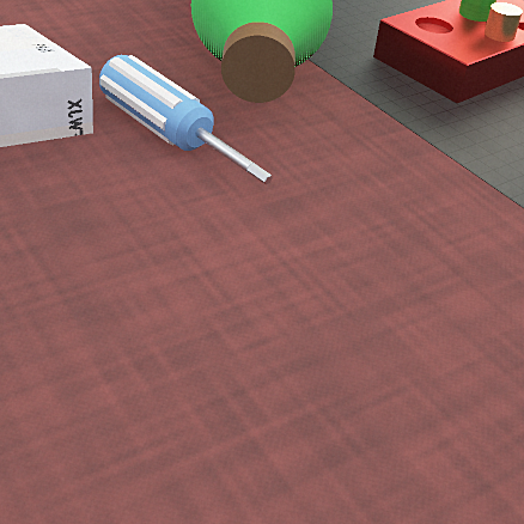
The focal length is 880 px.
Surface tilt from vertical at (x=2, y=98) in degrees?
0°
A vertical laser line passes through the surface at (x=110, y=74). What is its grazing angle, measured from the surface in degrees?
38°
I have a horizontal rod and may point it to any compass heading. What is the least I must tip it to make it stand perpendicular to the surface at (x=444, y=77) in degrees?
0°
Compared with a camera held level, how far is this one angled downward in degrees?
39°
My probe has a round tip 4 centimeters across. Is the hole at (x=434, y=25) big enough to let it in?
no
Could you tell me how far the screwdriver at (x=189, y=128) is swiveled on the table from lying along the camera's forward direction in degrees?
47°
